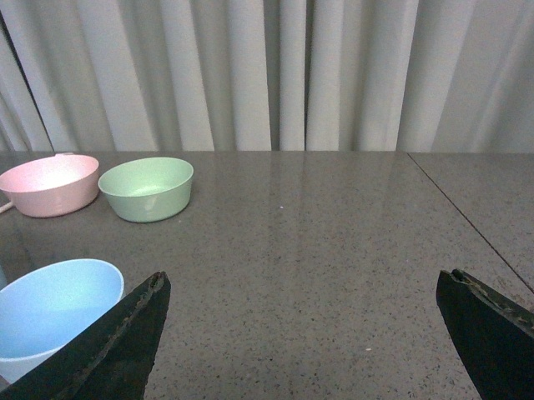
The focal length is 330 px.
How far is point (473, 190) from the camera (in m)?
0.490
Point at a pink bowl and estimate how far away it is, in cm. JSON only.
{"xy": [34, 195], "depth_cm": 39.8}
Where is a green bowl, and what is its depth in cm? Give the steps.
Position in the image: (160, 200)
Edges: (101, 190), (190, 190)
Apparent span = 190 - 101 = 89 px
True span: about 10.9 cm
Depth = focal length * true span / apparent span = 330 * 10.9 / 89 = 40.4 cm
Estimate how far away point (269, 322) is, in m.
0.280
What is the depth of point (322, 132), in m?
0.619
